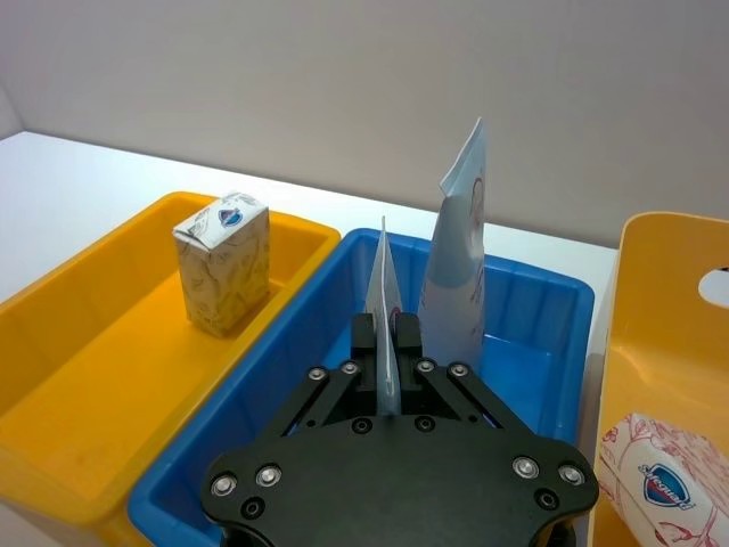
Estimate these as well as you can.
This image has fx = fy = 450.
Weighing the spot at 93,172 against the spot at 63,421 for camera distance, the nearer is the spot at 63,421.
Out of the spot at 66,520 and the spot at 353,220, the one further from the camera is the spot at 353,220.
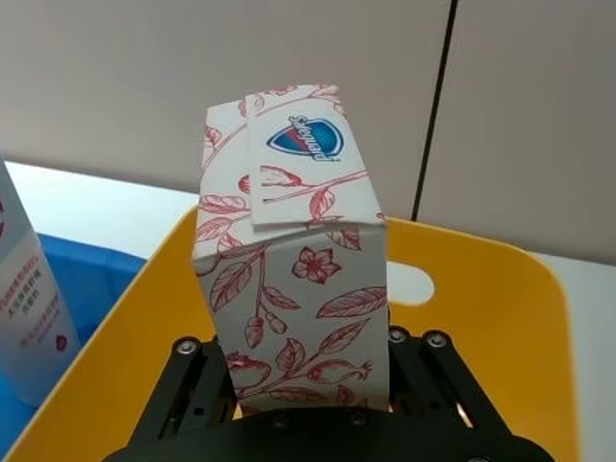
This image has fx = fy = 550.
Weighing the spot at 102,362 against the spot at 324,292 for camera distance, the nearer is the spot at 324,292.
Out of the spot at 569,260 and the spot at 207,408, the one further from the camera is the spot at 569,260.
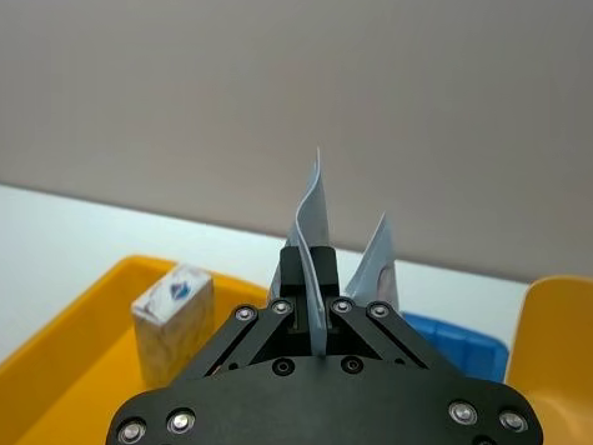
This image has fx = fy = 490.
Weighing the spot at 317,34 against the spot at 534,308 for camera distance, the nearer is the spot at 534,308.
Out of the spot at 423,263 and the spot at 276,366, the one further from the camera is the spot at 423,263.
